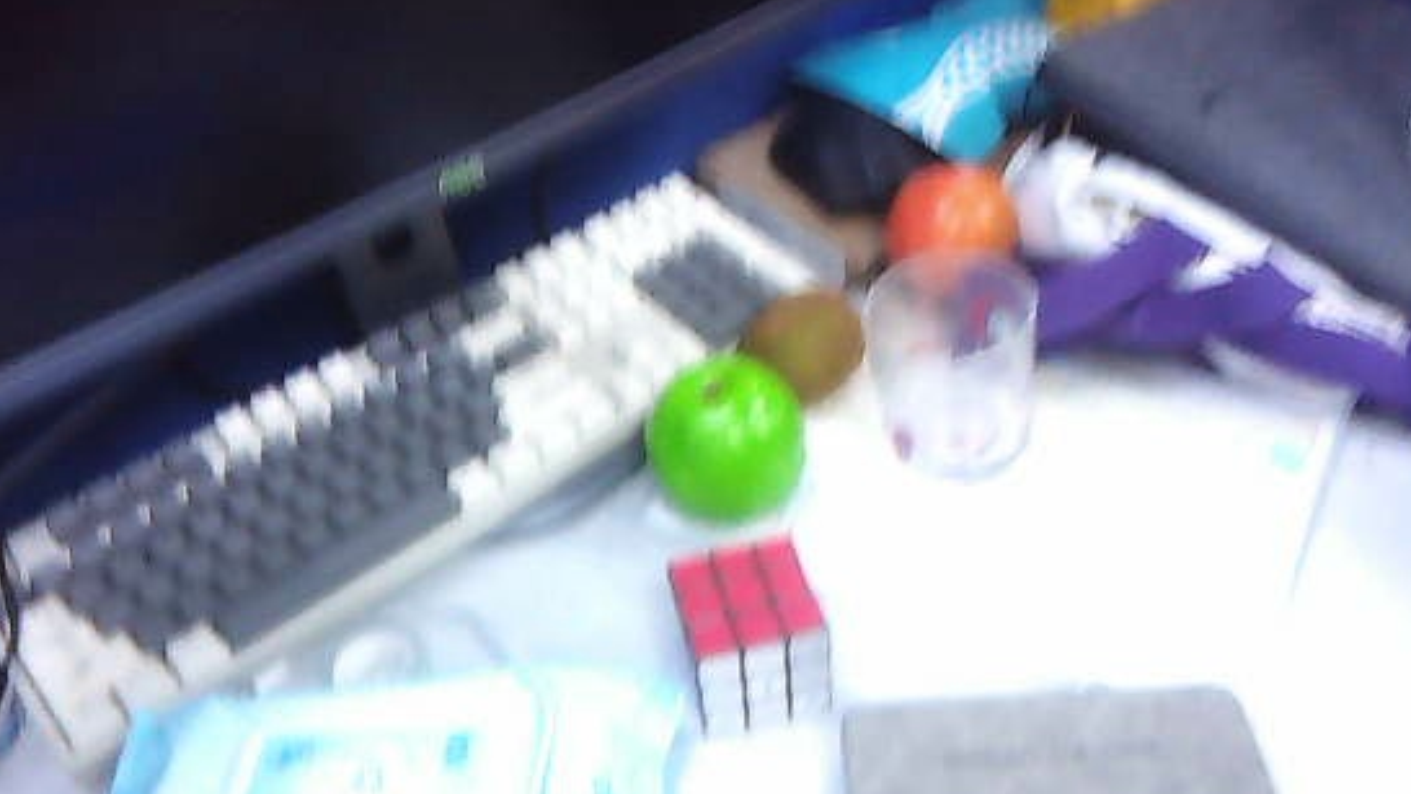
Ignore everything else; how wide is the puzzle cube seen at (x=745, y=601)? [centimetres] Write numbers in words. Five centimetres
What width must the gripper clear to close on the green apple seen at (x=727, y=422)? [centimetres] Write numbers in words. Eight centimetres
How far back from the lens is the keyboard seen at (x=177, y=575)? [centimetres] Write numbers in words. Fifty-four centimetres
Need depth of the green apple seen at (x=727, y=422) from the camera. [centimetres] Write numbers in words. Fifty-five centimetres
